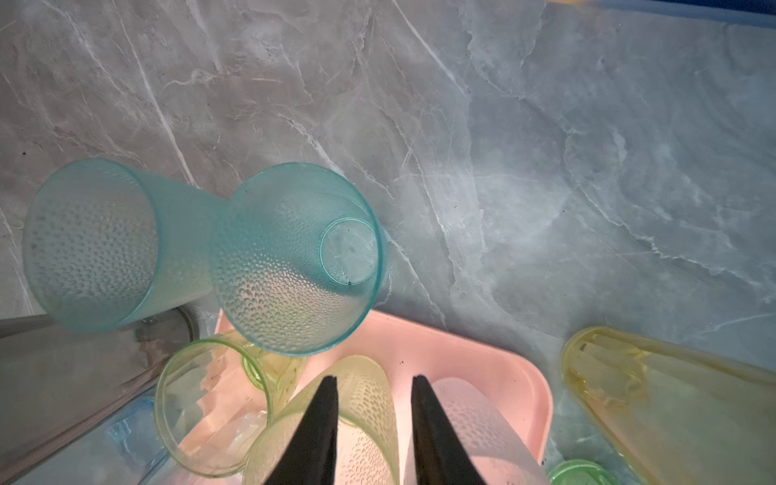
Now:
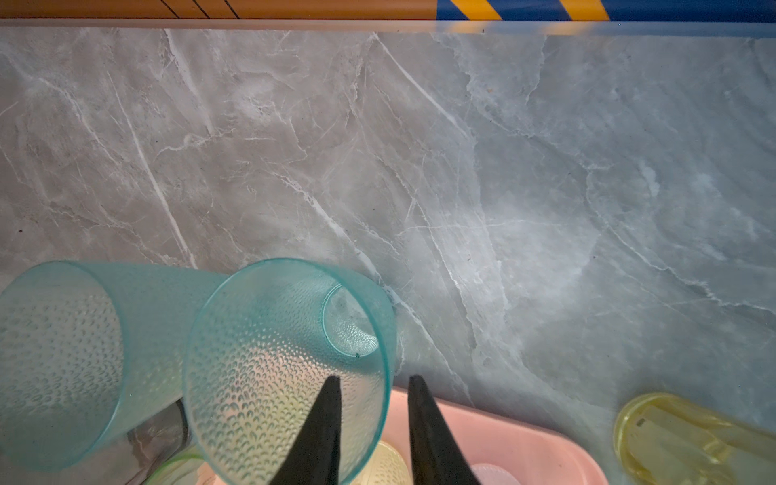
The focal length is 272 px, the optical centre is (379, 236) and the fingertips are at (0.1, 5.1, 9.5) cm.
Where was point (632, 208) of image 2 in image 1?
[601, 171]
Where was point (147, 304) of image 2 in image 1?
[175, 205]
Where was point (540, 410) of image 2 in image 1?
[503, 337]
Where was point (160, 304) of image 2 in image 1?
[185, 208]
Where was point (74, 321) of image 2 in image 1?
[99, 224]
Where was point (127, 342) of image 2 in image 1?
[160, 232]
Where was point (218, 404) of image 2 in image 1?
[236, 286]
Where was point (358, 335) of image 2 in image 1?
[351, 267]
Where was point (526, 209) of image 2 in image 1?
[510, 165]
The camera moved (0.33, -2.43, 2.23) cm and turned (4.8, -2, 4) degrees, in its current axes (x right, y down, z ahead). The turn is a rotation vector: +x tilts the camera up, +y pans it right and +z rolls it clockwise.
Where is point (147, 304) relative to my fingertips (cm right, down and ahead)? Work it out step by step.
Match in image 1: (175, 205)
Lens distortion: small, but non-square pixels can throw off triangulation
Estimated depth ≈ 12.1 cm
Right of the camera ≈ -10.3 cm
Down from the camera ≈ 2.8 cm
Offset = (right, down, depth) - fingertips = (-10.3, 2.8, 12.1) - (0.1, 5.1, 9.5) = (-10.4, -2.3, 2.6) cm
Between the fingers? no
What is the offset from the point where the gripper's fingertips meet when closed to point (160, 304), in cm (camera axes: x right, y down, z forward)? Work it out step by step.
Match in image 1: (185, 208)
Lens distortion: small, but non-square pixels can throw off triangulation
Estimated depth ≈ 12.6 cm
Right of the camera ≈ -10.1 cm
Down from the camera ≈ 3.0 cm
Offset = (right, down, depth) - fingertips = (-10.1, 3.0, 12.6) - (0.1, 5.1, 9.5) = (-10.2, -2.1, 3.1) cm
Between the fingers? no
